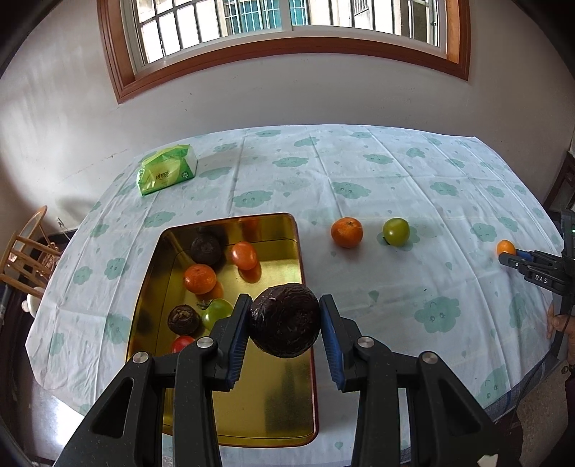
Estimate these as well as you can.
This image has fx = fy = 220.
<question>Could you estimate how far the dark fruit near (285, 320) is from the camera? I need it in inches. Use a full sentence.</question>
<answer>The estimated depth of the dark fruit near (285, 320) from the camera is 3.9 inches.</answer>
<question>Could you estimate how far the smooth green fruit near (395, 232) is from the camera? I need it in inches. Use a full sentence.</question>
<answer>The estimated depth of the smooth green fruit near (395, 232) from the camera is 9.9 inches.</answer>
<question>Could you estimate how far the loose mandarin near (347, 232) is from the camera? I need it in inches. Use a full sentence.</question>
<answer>The estimated depth of the loose mandarin near (347, 232) from the camera is 10.1 inches.</answer>
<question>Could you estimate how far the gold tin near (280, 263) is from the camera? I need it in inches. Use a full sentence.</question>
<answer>The estimated depth of the gold tin near (280, 263) from the camera is 10.6 inches.</answer>
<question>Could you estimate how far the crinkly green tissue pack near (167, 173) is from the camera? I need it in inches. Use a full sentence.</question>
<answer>The estimated depth of the crinkly green tissue pack near (167, 173) from the camera is 15.8 inches.</answer>
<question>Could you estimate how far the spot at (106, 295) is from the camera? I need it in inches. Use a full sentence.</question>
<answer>The estimated depth of the spot at (106, 295) from the camera is 10.0 inches.</answer>
